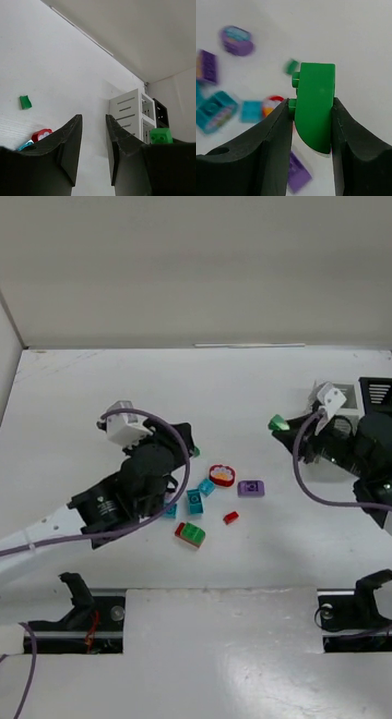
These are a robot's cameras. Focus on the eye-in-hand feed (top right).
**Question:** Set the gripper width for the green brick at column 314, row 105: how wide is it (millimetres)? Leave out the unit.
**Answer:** 23

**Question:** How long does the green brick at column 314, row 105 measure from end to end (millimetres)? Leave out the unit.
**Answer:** 46

